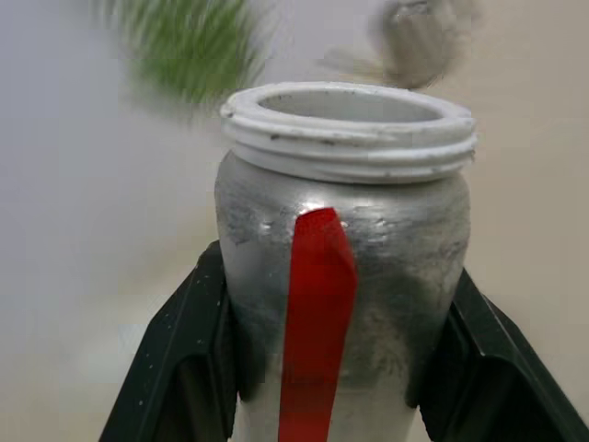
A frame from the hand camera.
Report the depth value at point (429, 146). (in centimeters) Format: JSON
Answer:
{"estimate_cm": 5.4}
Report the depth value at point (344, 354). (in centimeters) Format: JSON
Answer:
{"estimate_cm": 5.9}
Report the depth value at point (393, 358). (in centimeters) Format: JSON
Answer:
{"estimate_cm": 6.1}
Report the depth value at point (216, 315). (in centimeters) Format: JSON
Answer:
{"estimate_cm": 6.2}
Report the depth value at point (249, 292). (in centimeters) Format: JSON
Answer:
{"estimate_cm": 6.0}
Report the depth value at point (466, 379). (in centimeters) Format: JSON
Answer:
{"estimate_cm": 6.1}
